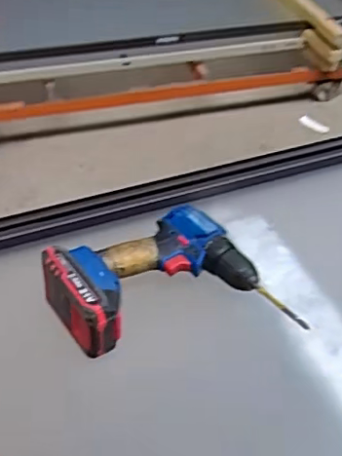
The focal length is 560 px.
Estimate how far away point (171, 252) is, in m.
0.598
